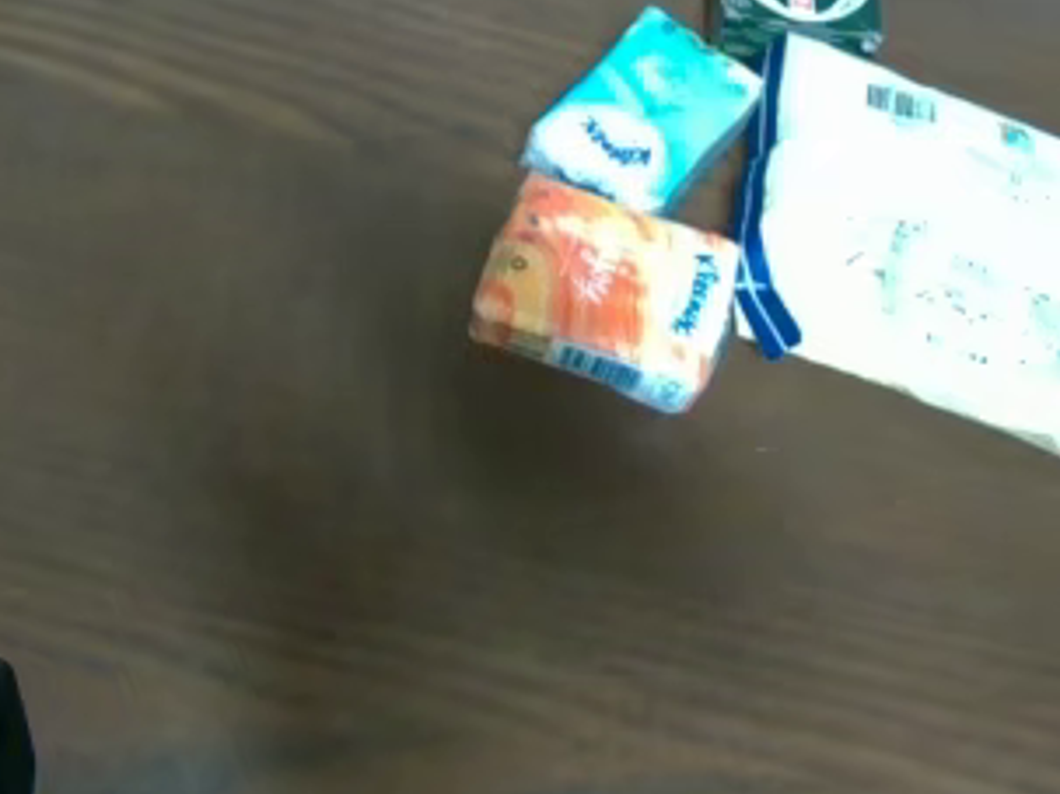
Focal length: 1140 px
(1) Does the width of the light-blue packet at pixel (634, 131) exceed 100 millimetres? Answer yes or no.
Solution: no
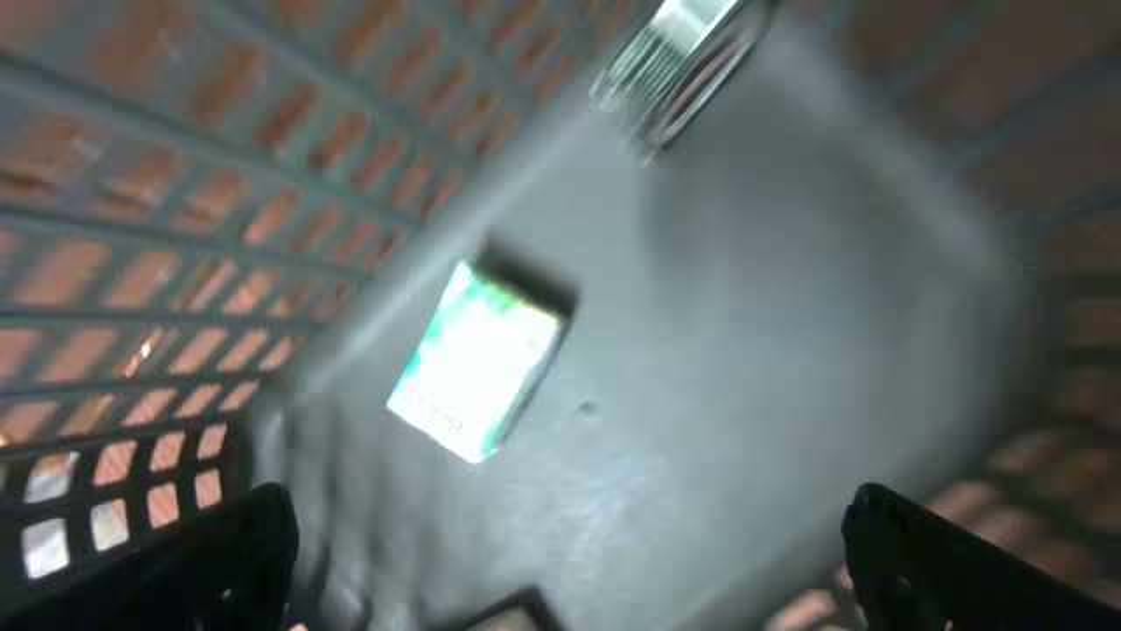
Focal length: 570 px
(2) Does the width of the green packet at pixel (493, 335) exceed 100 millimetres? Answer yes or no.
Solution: no
